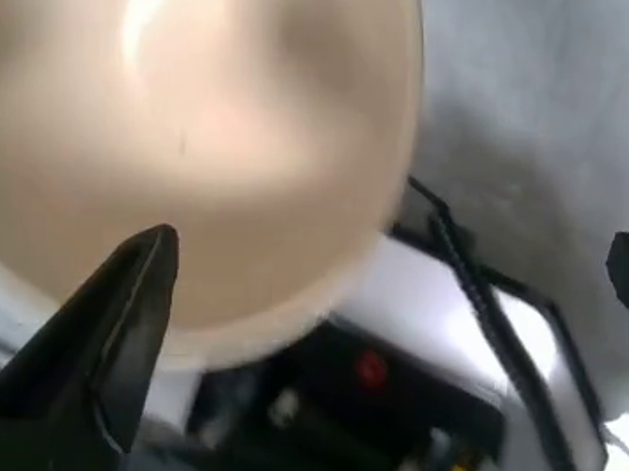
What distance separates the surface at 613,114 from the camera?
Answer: Somewhere near 65.5 cm.
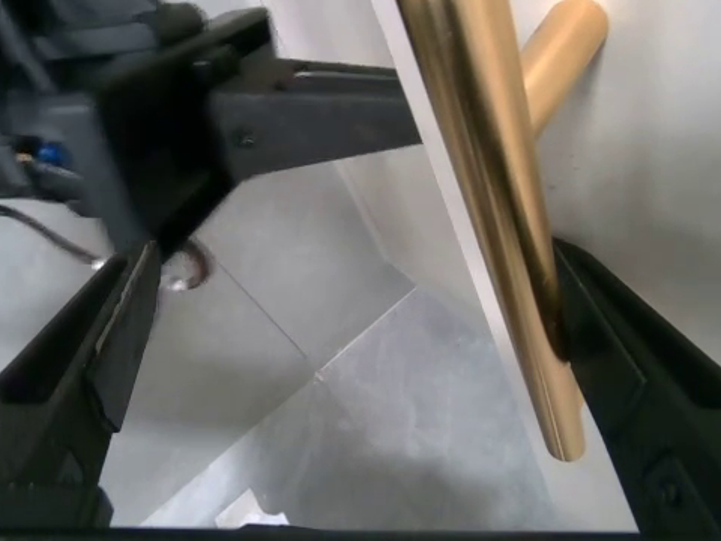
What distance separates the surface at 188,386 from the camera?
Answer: Somewhere near 74.6 cm.
